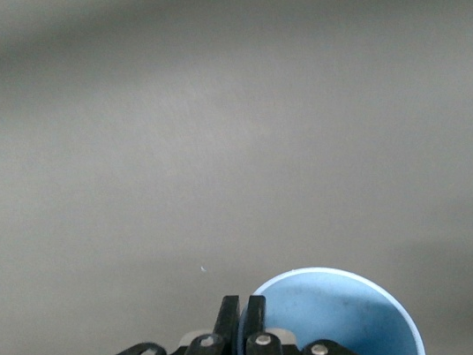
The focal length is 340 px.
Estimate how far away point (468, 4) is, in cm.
36.0
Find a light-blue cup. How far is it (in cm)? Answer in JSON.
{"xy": [340, 326], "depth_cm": 18.1}
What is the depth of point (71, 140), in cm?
50.6
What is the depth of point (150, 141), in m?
0.474
